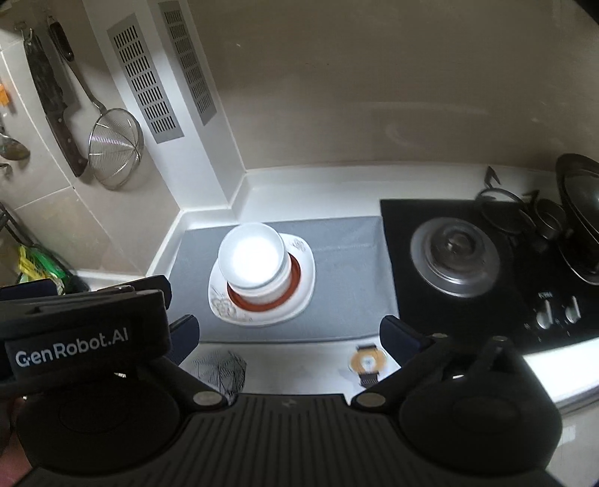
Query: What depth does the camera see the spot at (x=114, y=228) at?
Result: 49.3 centimeters
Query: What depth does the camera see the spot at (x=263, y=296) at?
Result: 49.8 centimeters
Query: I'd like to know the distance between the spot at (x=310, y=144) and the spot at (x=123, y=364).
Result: 69.6 centimeters
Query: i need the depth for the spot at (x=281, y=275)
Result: 49.6 centimeters
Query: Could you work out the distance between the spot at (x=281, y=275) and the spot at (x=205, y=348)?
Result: 20.7 centimeters
